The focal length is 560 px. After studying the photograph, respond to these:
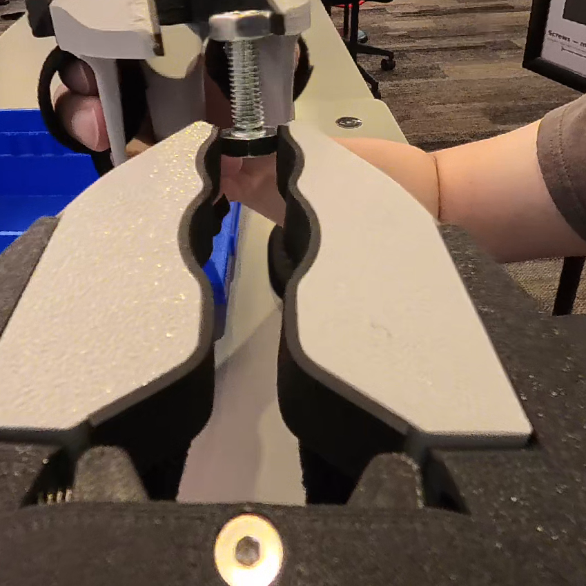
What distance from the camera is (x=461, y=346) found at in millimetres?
79

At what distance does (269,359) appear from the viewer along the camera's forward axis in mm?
443

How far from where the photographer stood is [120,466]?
6.4 centimetres

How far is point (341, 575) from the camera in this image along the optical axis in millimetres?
56

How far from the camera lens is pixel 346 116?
0.73m

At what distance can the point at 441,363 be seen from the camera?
7.7 cm

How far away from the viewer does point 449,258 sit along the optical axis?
0.09 metres

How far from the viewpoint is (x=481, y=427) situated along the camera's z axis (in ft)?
0.23
